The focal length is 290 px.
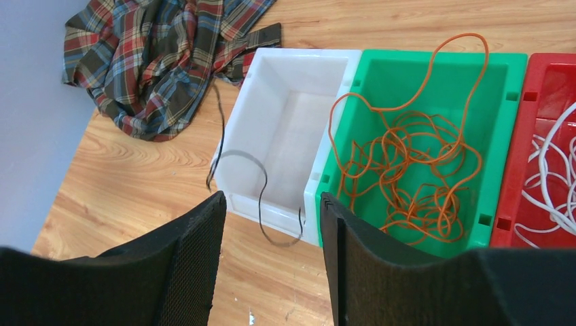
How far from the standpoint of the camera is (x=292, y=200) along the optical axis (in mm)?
333

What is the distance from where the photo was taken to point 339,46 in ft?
1.222

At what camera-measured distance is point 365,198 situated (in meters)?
0.279

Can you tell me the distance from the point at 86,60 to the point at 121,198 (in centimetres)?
26.0

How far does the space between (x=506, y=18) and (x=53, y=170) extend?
0.758 metres

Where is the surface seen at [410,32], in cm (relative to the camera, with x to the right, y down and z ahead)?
(14.5, -14.8, 33.5)

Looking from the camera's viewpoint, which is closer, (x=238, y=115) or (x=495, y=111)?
(x=495, y=111)

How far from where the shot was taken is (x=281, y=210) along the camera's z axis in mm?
288

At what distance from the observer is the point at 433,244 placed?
248 millimetres

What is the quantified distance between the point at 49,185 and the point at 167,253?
65.9 cm

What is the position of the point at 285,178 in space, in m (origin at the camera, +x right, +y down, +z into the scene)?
(0.000, 0.020, 0.346)

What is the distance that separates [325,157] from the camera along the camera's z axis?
0.246 meters

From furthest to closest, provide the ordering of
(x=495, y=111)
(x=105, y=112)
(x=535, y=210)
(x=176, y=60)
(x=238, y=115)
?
(x=105, y=112) → (x=176, y=60) → (x=238, y=115) → (x=535, y=210) → (x=495, y=111)

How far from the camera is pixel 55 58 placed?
557 millimetres

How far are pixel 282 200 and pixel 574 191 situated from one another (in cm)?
25.5

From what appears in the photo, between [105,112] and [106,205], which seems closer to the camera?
[106,205]

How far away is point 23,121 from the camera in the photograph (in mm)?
529

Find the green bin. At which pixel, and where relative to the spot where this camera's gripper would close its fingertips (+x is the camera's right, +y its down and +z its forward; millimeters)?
(435, 88), offset (142, -86, 114)
